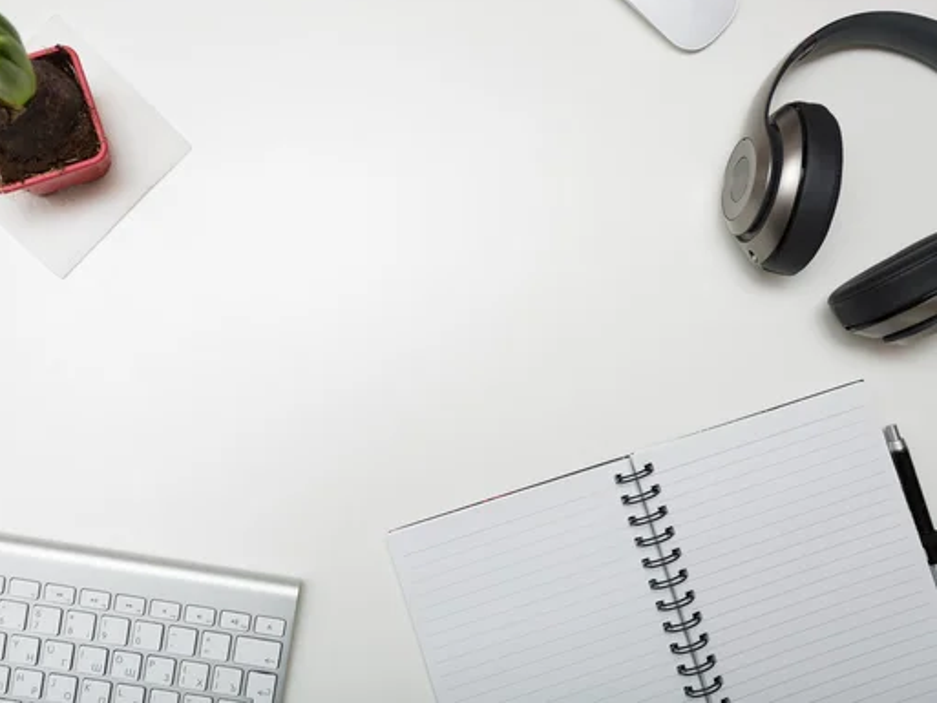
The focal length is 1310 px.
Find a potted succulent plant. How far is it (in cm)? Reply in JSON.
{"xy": [26, 108], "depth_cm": 65.6}
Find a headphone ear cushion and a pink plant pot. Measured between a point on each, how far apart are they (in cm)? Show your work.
Headphone ear cushion: pixel (811, 190), depth: about 67.0 cm
Pink plant pot: pixel (59, 174), depth: about 68.0 cm
Offset in the image plane: about 38.8 cm
Depth offset = 68.0 - 67.0 = 1.0 cm
Straight-line distance = sqrt(offset in the image plane^2 + depth offset^2) = sqrt(38.8^2 + 1.0^2) = 38.8 cm
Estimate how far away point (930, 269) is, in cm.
65.9
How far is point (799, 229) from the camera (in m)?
0.674
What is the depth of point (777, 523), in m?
0.717
